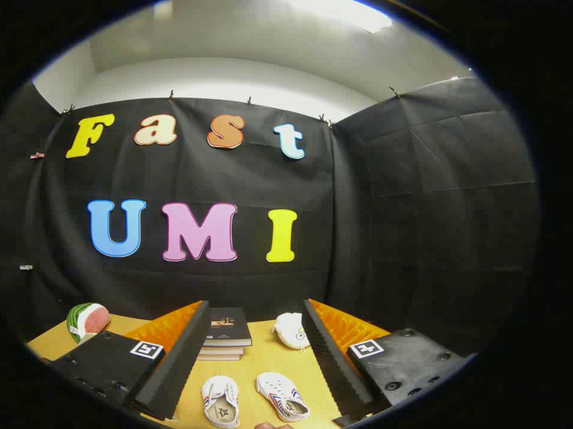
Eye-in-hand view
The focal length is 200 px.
Query: How far off is pixel <271, 136> from whoever took this picture?
Result: Around 1098 mm.
Query: how far away is the small white plush toy located at <290, 330> from pixel <138, 300>
Result: Around 730 mm.
Query: Please tell me whether the small white plush toy located at <290, 330> or pixel <307, 224> is farther from the camera.
Result: Pixel <307, 224>.
Query: Estimate depth: pixel <298, 248>.
Result: Around 1067 mm.
Query: closest to cam between pixel <210, 130> and pixel <329, 93>?
Result: Pixel <210, 130>.
Query: What's the spatial distance between pixel <210, 130> and pixel <307, 224>?
Result: Around 823 mm.
